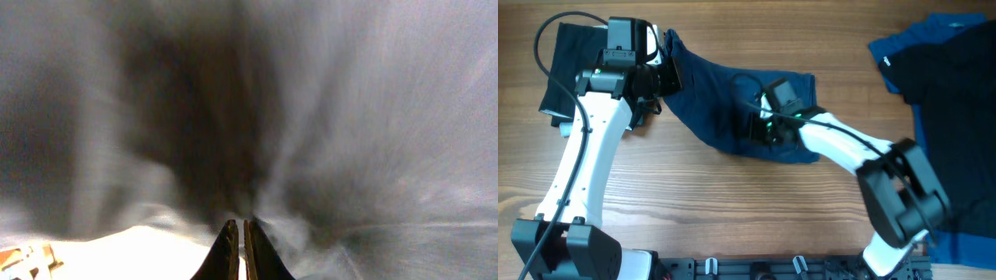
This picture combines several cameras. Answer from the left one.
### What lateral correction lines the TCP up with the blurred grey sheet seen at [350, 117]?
4 centimeters right.

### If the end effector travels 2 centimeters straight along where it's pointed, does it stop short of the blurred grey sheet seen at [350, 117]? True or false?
False.

